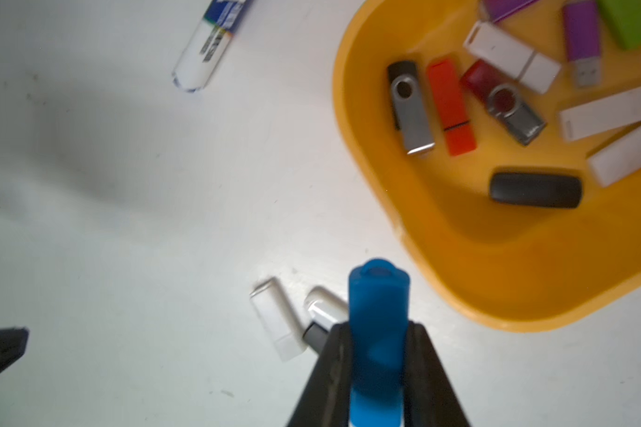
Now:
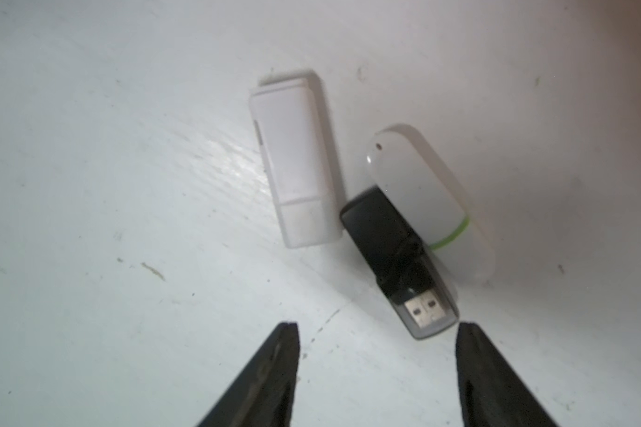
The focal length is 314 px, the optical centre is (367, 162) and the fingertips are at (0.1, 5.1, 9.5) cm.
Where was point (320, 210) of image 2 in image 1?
[293, 339]
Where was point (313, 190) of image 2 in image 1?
[287, 331]
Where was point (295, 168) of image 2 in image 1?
[277, 323]
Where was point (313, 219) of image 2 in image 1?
[291, 345]
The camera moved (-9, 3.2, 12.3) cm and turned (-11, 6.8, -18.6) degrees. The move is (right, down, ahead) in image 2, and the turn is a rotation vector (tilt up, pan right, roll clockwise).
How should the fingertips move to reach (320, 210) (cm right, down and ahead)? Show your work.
Match in image 1: (293, 339)
Lens distortion: small
Corrected for the turn = (293, 339) rotated by (11, -6.8, 18.6) degrees = (218, 237)
Shift in x = 218 - 320 = -102 px
Pixels from centre = 218 - 367 = -149 px
Depth = (focal length * move right - pixels from centre * move ahead) / shift = (314 * (-9) - (-149) * 12.3) / (-102) = (-2826 - (-1832.7)) / (-102) = -993.3 / (-102) = 9.7 cm
Right of the camera = (x - centre x) * depth / focal length = (320 - 367) * 9.7 / 314 = -1.5 cm
Down from the camera = (y - centre y) * depth / focal length = (210 - 162) * 9.7 / 314 = 1.5 cm
From the fingertips = (right, down, depth) - fingertips = (-1.5, 1.5, 9.7) - (0.1, 5.1, 9.5) = (-1.6, -3.6, 0.2) cm
Between the fingers? no
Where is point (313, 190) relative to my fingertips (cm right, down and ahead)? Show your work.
Match in image 1: (287, 331)
Lens distortion: small
Corrected for the turn = (287, 331) rotated by (11, -6.8, 18.6) degrees = (214, 228)
Shift in x = 214 - 313 = -99 px
Pixels from centre = 214 - 367 = -153 px
Depth = (focal length * move right - pixels from centre * move ahead) / shift = (314 * (-9) - (-153) * 12.3) / (-99) = (-2826 - (-1881.9)) / (-99) = -944.1 / (-99) = 9.5 cm
Right of the camera = (x - centre x) * depth / focal length = (313 - 367) * 9.5 / 314 = -1.6 cm
Down from the camera = (y - centre y) * depth / focal length = (190 - 162) * 9.5 / 314 = 0.8 cm
From the fingertips = (right, down, depth) - fingertips = (-1.6, 0.8, 9.5) - (0.1, 5.1, 9.5) = (-1.7, -4.3, 0.0) cm
Between the fingers? no
